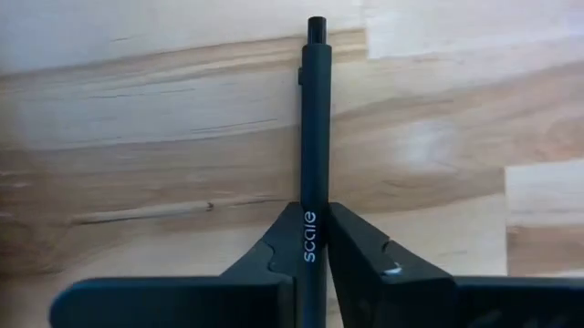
Prompt: Where's the dark pen seen at <314, 137> relative to you, gripper frame, all three ways? Answer in a sentence.
Response: In the end effector's own frame, reaching the dark pen seen at <314, 137> takes a move of 0.1 inches left, 1.2 inches up and 0.0 inches forward.

